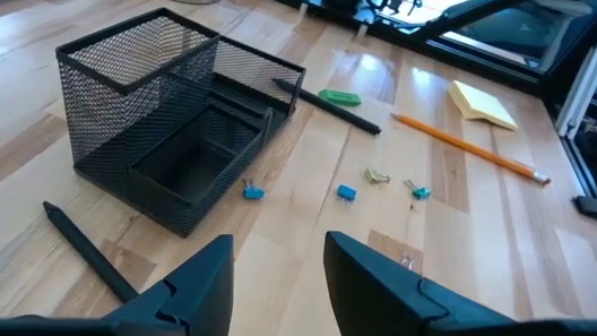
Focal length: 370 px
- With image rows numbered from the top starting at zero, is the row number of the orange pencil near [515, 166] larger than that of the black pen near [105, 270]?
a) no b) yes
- a
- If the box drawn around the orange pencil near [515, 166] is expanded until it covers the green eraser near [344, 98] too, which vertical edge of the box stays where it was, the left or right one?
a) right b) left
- a
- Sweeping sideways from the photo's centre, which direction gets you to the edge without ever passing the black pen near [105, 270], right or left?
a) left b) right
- b
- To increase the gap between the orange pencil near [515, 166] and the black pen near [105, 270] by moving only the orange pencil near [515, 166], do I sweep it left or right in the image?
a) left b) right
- b
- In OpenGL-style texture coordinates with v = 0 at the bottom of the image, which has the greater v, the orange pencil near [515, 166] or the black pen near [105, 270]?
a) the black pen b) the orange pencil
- b
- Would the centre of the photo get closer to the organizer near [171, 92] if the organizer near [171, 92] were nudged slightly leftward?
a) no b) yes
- a
